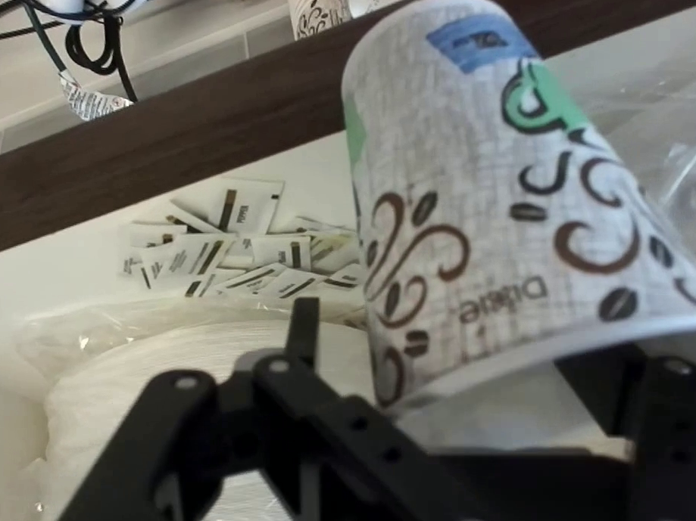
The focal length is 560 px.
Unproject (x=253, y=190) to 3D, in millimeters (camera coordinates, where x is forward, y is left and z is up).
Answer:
(214, 37, 27)

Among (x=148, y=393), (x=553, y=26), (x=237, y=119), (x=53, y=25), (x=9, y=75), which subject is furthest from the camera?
(x=9, y=75)

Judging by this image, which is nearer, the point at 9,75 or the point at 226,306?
the point at 226,306

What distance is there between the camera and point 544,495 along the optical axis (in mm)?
87

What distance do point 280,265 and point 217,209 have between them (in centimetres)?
4.9

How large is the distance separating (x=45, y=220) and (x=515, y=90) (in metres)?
0.183

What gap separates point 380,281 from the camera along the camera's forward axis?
14.1cm

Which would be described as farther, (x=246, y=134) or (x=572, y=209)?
(x=246, y=134)

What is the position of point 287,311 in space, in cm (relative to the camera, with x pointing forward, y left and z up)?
(29.2, 3.2, -2.7)

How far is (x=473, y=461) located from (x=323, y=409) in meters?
0.027

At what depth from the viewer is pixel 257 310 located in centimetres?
28.6

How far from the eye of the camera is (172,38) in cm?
78.8

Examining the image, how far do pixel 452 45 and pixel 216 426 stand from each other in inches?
4.69

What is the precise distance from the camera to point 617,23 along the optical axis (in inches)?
7.45

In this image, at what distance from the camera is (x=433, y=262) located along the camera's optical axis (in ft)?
0.430

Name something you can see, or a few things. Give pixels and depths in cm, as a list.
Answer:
- cup (491,204): 13.0 cm

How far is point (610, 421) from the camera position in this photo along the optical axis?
0.134 metres

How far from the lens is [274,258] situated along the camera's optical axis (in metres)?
0.253
